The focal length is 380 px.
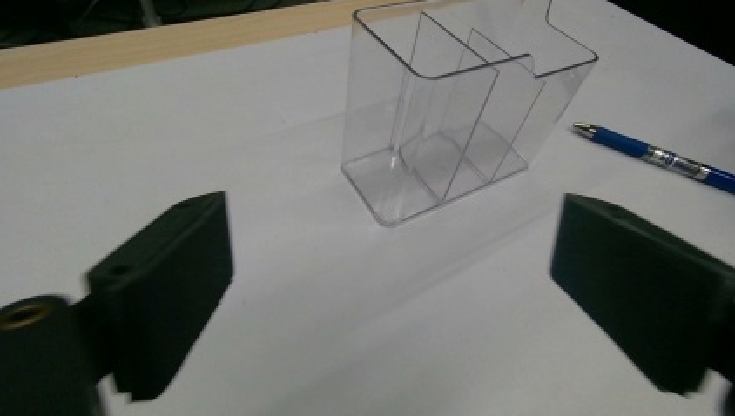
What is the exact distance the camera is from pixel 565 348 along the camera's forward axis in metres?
0.191

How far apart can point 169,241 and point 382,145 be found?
5.50 inches

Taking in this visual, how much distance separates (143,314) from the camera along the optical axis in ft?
0.199

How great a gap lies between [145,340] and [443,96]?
13.7cm

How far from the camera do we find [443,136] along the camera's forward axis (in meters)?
0.181

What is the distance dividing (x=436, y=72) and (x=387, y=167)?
68 millimetres

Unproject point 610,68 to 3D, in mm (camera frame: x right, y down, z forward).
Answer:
(243, -140, 375)

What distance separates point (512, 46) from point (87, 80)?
12.01 inches

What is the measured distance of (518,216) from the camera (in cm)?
24.2

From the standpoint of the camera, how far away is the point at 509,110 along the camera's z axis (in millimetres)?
195

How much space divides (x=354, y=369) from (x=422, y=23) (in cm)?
17.8

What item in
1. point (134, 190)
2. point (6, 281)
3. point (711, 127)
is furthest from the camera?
point (711, 127)

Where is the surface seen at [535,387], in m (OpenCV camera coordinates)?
(0.080, 0.085, 0.178)

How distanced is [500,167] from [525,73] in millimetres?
79

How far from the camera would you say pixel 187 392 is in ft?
0.531

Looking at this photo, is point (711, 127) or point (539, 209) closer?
point (539, 209)

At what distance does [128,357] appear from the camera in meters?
0.061

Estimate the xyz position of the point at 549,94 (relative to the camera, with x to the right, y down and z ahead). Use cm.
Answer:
(9.8, -6.1, 20.3)

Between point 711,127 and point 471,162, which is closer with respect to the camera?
point 471,162

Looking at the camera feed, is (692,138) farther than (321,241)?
Yes

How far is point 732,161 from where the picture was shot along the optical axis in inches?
11.94

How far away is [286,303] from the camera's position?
0.626 feet

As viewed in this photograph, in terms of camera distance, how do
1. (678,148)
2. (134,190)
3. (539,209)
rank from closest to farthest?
(134,190) → (539,209) → (678,148)
